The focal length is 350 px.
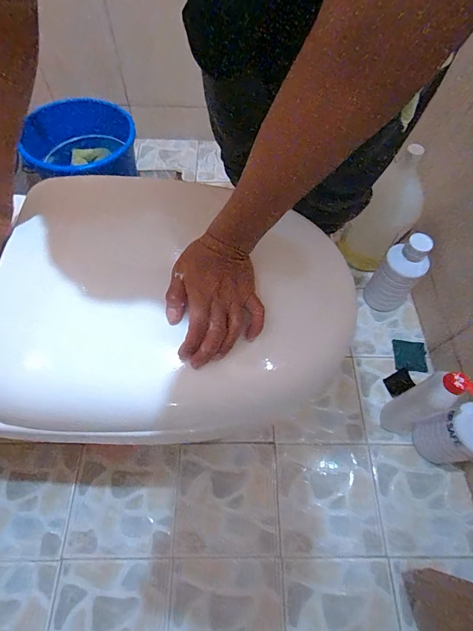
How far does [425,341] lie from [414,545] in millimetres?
412

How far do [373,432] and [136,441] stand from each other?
20.59 inches

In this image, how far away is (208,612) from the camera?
1.918ft

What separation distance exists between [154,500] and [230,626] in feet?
0.773

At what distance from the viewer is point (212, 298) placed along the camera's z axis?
334 mm

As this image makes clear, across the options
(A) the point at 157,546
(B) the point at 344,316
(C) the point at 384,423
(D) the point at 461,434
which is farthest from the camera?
(B) the point at 344,316

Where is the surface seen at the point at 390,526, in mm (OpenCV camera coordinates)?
(282, 388, 636)

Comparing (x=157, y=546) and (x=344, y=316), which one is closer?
(x=157, y=546)

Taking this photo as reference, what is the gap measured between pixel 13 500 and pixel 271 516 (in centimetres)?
48.1

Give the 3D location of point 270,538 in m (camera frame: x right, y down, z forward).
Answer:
(0.062, 0.409, 0.635)

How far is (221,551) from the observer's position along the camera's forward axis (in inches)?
24.55

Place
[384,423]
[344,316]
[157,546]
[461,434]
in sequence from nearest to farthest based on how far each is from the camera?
1. [461,434]
2. [157,546]
3. [384,423]
4. [344,316]

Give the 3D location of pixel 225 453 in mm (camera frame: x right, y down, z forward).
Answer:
(-23, 280, 699)

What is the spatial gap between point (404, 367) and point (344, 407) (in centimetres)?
17.8

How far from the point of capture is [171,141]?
43.56 inches

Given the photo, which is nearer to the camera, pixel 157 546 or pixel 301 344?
pixel 157 546

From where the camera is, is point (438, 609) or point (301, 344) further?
point (301, 344)

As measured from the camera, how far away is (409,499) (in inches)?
25.59

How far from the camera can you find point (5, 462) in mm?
667

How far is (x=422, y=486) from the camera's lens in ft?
2.165

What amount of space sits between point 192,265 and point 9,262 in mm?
205

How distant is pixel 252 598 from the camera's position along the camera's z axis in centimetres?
59.1

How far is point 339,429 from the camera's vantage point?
72.2 centimetres
